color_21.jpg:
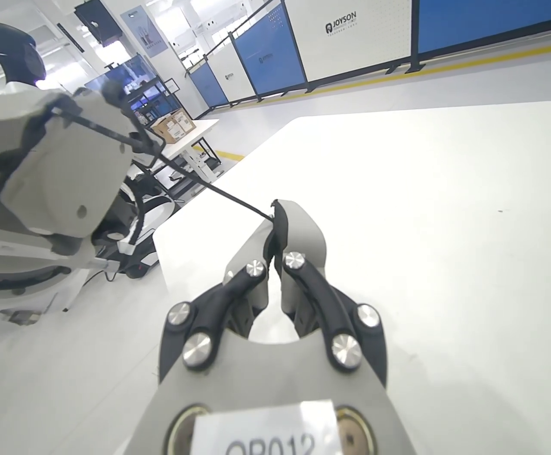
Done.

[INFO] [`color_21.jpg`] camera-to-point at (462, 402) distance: 13.5 centimetres
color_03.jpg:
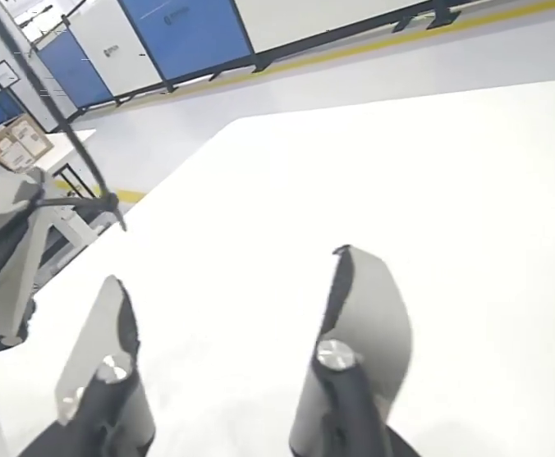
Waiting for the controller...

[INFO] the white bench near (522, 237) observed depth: 28.7 centimetres
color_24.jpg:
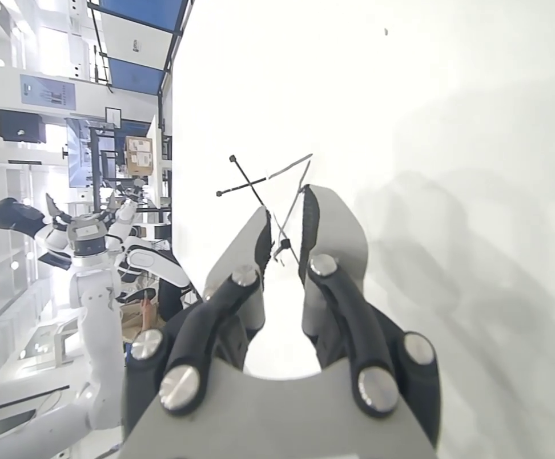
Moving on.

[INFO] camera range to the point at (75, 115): 434.7 centimetres
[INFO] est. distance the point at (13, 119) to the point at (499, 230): 598.9 centimetres
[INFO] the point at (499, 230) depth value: 8.4 centimetres
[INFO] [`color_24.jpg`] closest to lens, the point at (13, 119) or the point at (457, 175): the point at (457, 175)
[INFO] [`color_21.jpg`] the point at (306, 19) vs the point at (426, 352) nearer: the point at (426, 352)
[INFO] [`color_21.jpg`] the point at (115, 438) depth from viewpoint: 91.5 centimetres
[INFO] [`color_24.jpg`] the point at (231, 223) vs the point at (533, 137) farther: the point at (231, 223)
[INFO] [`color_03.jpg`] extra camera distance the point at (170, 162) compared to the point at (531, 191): 213.3 centimetres
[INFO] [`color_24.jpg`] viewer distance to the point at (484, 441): 9.4 centimetres
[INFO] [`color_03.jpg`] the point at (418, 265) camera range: 30.0 centimetres
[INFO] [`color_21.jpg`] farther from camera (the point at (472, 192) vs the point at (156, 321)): the point at (156, 321)
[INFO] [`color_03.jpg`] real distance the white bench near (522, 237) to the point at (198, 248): 30.5 centimetres
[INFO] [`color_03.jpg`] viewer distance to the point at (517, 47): 179.7 centimetres
